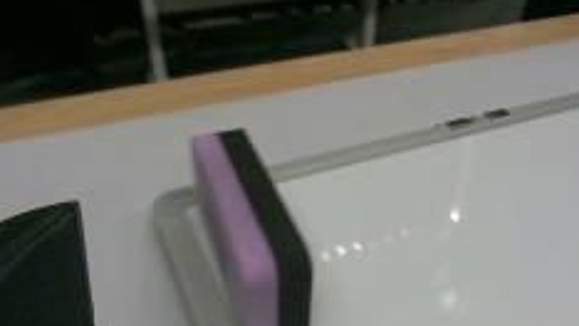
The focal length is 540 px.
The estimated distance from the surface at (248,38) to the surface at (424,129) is 1.9 m.
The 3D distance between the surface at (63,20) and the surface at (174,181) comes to 1.5 m.
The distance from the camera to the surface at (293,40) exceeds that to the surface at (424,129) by 1.8 m.
